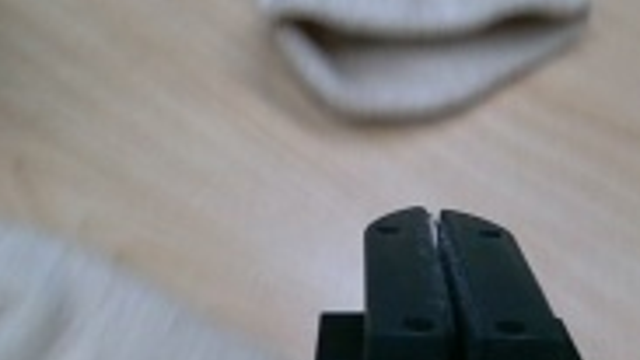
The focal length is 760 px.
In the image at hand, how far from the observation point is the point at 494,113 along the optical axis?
0.21 metres

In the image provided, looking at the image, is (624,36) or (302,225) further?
(624,36)

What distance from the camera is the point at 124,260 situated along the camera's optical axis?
18.7 cm

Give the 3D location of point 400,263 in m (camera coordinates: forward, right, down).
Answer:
(0.089, 0.010, 0.010)

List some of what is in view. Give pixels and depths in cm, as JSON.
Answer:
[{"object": "small bunched sock", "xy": [424, 8], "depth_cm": 21.1}]

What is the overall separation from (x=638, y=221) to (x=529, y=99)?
0.05m

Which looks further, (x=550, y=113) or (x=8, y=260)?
(x=550, y=113)

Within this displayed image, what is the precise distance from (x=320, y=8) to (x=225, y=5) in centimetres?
5.7

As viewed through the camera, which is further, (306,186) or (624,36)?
(624,36)

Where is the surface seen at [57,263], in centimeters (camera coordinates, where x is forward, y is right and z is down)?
(18.6, -6.3, 2.0)

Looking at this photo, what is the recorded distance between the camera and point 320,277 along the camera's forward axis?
17.9cm

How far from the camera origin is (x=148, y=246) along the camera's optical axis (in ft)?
0.62

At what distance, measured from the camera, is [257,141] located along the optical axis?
210mm

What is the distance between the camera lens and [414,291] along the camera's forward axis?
0.271 ft

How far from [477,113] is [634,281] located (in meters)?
0.07

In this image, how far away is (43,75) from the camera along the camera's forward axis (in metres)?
0.24

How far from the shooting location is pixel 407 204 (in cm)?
19.3

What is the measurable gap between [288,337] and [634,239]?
8.7 cm
